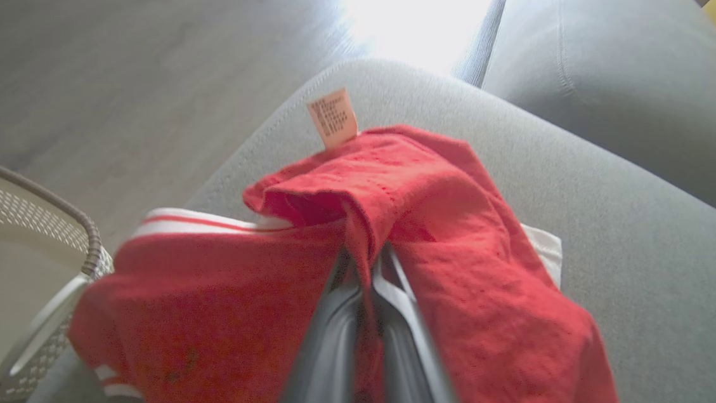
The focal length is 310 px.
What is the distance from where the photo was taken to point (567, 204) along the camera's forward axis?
23.1cm

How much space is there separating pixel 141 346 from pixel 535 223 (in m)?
0.232

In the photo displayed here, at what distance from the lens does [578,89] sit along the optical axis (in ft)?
1.443

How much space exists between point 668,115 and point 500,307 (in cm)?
52.7

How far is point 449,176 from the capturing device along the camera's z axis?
15.0 cm

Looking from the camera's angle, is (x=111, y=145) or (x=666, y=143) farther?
(x=111, y=145)

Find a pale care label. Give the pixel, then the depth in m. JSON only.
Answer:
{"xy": [332, 118], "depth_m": 0.198}

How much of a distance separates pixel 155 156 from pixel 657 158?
2.883 feet

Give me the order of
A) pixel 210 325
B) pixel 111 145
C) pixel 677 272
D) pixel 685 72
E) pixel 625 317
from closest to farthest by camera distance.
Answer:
pixel 210 325 < pixel 625 317 < pixel 677 272 < pixel 685 72 < pixel 111 145

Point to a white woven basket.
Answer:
[21, 261]

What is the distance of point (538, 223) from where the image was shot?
0.705 ft

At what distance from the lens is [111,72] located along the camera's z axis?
74.3 cm

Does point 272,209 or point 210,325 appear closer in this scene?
point 210,325

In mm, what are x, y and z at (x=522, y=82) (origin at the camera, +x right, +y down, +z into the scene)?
(285, -207, 525)

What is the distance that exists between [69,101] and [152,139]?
223mm

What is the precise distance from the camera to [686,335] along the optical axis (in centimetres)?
18.7

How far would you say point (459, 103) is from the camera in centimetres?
28.9

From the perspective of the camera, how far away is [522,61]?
561 mm

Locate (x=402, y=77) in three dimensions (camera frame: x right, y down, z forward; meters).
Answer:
(0.045, -0.126, 0.312)
